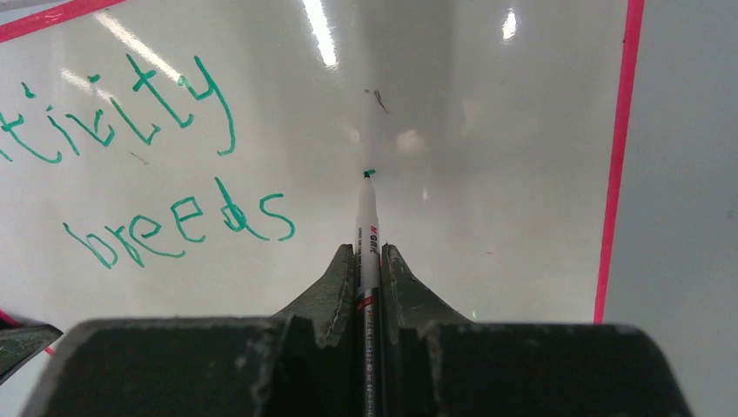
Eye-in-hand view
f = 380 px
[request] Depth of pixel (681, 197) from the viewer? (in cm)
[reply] 19.3 centimetres.
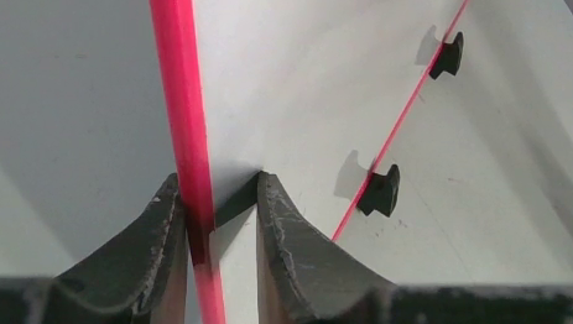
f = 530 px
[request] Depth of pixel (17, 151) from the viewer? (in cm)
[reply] 21.0 centimetres.
